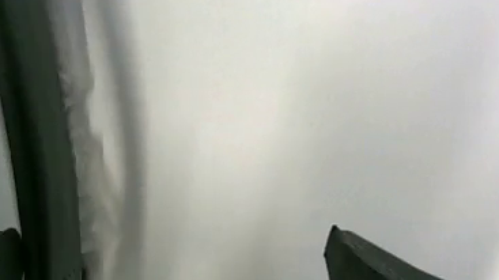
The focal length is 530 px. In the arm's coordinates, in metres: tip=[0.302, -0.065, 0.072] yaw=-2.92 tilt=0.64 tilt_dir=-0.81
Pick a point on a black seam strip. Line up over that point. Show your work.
Black seam strip: at (35, 123)
Spot straight below the gripper: (238, 171)
Gap right in the image ≈ -0.028 m
Gap up in the image ≈ 0.036 m
Image right, in the arm's axes = (cos(yaw), sin(yaw)) = (cos(-2.92), sin(-2.92)) = (-0.976, -0.220)
Image up, in the arm's axes = (-sin(yaw), cos(yaw)) = (0.220, -0.976)
Move = gap right · image right + gap up · image up = -0.028 · (-0.976, -0.220) + 0.036 · (0.220, -0.976) = (0.035, -0.029) m
New position = tip + move = (0.302, -0.065) + (0.035, -0.029) = (0.337, -0.094) m
Distance to move = √(0.035² + (-0.029)²) = 0.045 m
Lined up before moving (within 0.02 m)? 0.045 ≥ 0.02, so no
